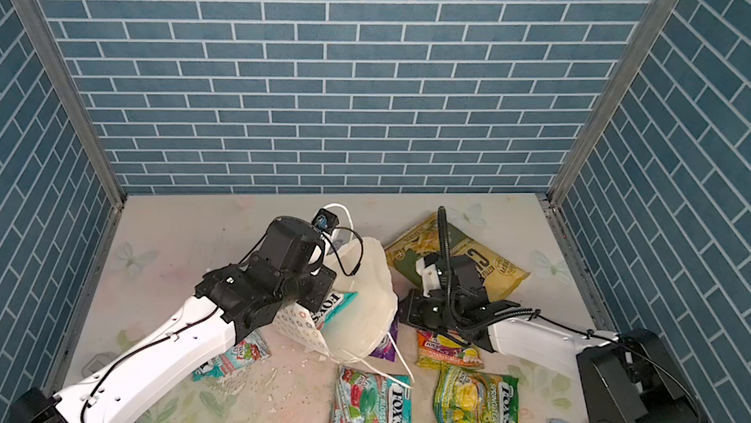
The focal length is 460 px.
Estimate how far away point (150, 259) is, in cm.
110.6
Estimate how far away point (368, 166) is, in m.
1.19
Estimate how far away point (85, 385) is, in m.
0.44
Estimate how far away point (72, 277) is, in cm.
106.4
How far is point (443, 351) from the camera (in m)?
0.92
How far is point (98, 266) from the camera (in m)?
1.16
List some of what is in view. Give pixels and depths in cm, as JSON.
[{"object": "green Fox's mint candy bag", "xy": [253, 349], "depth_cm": 92.7}, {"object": "teal snack packet in bag", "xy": [369, 405], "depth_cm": 84.1}]
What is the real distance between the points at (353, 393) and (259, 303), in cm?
40.6
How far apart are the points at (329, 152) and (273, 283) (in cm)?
65.6
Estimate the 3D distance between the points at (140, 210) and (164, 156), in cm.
16.2
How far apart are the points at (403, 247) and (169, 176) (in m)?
0.65
